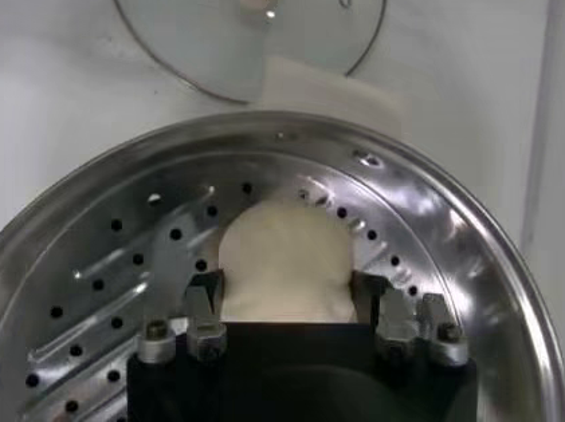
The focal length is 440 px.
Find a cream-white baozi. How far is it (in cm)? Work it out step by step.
Position in the image: (287, 252)
Opposite edges: (219, 256), (352, 256)
Size in pixels = 352 - 219 = 133 px
True size ≈ 6.9 cm
Distance from the camera = focal length × true size / size in pixels = 440 × 6.9 / 133 = 22.8 cm
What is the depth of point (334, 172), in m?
0.25
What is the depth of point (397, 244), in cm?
27.0
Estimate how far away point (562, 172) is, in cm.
45.1
